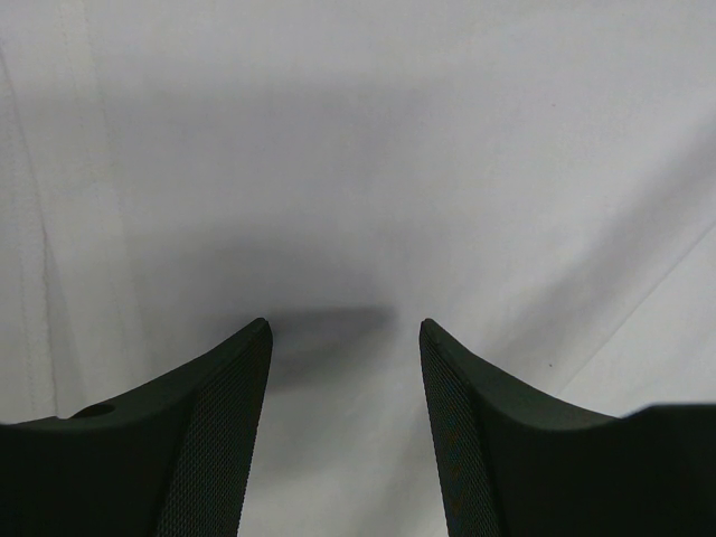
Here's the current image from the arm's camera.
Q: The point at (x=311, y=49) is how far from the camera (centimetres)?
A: I'd estimate 13.7cm.
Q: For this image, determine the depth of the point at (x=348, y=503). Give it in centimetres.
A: Its depth is about 18.1cm.
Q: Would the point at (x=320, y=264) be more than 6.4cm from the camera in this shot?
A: Yes.
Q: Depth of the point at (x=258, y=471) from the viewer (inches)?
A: Estimated at 6.6in.
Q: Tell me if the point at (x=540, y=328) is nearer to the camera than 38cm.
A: Yes.
